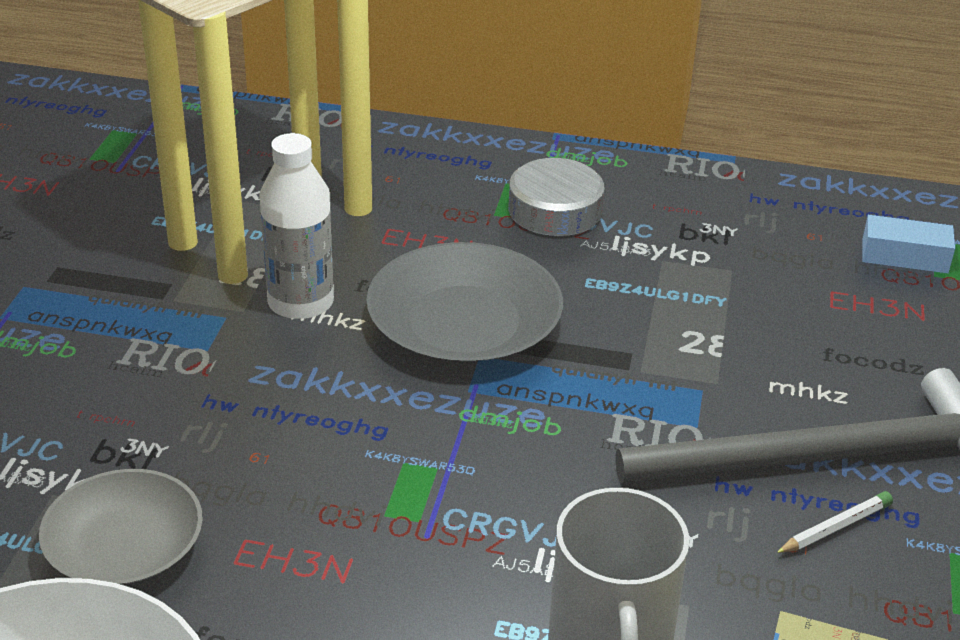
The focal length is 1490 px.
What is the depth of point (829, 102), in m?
2.96
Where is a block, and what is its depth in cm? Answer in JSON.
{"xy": [908, 243], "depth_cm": 128.7}
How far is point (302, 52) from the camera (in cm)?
129.5
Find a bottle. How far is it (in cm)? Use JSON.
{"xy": [296, 232], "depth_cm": 117.0}
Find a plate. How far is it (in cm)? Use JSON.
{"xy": [464, 301], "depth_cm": 124.0}
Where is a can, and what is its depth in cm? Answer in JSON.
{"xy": [556, 197], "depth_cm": 131.2}
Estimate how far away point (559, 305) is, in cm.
120.5
